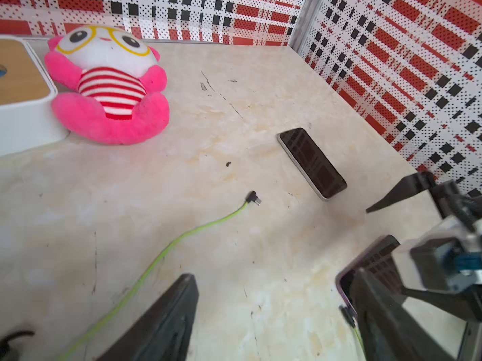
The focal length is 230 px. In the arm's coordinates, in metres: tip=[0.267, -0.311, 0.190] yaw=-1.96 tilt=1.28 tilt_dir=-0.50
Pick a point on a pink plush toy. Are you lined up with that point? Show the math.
Pink plush toy: pixel (107, 96)
Where the gripper would land, going straight down: (208, 351)
Gap right in the image ~ -0.170 m
Gap up in the image ~ 0.207 m
Image right, in the arm's axes = (cos(yaw), sin(yaw)) = (cos(-1.96), sin(-1.96)) = (-0.379, -0.925)
Image up, in the arm's axes = (-sin(yaw), cos(yaw)) = (0.925, -0.379)
Move = gap right * image right + gap up * image up = -0.170 * (-0.379, -0.925) + 0.207 * (0.925, -0.379) = (0.256, 0.079) m
New position = tip + move = (0.267, -0.311) + (0.256, 0.079) = (0.523, -0.232) m
Length of the move = sqrt(0.256**2 + 0.079**2) = 0.268 m
Lined up (within 0.02 m)? 0.268 >= 0.02, so no
